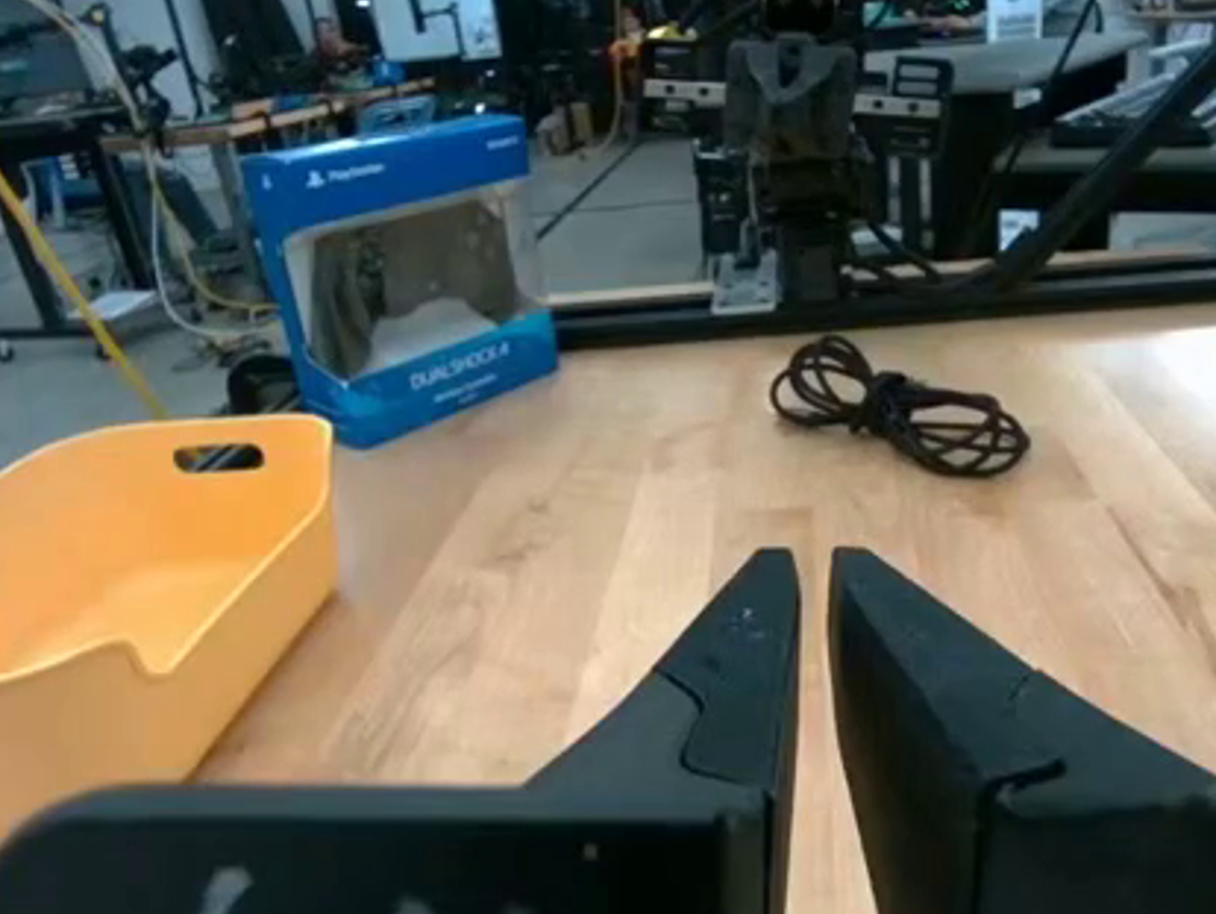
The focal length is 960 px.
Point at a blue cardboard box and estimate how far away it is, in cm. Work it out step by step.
Pixel: (397, 239)
Edges: (380, 136), (432, 419)
Span in pixels = sqrt((432 - 380)^2 + (419 - 136)^2) = 288 px
Actual span ≈ 18.3 cm
Depth = focal length * actual span / span in pixels = 960 * 18.3 / 288 = 61.0 cm
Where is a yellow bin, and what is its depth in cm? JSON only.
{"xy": [71, 689], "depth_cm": 28.2}
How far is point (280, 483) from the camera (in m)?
0.45
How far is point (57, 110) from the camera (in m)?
3.54
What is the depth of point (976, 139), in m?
1.01
